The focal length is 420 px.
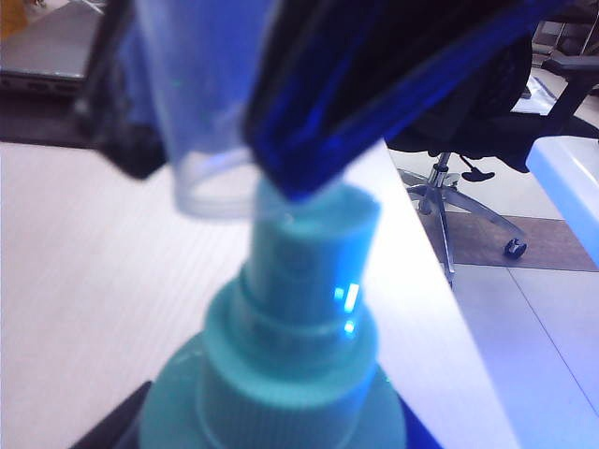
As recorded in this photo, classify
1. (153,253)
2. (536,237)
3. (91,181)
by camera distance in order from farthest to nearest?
(536,237) → (91,181) → (153,253)

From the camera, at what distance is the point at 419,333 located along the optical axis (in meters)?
0.184

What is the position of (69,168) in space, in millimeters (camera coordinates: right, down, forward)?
(-135, -32, 242)

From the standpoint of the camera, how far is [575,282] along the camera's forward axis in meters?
1.287

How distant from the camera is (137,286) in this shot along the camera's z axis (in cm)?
18.2

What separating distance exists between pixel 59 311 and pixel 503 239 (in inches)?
56.56

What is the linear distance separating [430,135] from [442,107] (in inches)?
2.71

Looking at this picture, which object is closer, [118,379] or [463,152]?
[118,379]

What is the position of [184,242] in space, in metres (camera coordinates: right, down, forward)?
(-0.060, 0.008, 0.208)

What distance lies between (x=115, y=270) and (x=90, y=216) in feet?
0.141

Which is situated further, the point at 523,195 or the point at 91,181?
the point at 523,195

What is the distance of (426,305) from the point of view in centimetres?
19.7

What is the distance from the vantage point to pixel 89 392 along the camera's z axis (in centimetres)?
14.3

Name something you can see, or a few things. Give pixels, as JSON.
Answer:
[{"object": "lid", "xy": [207, 140]}]

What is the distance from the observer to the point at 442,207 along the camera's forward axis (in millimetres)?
1210

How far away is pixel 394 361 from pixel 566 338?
1155 millimetres

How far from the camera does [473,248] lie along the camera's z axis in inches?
52.87

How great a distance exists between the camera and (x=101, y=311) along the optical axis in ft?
0.555
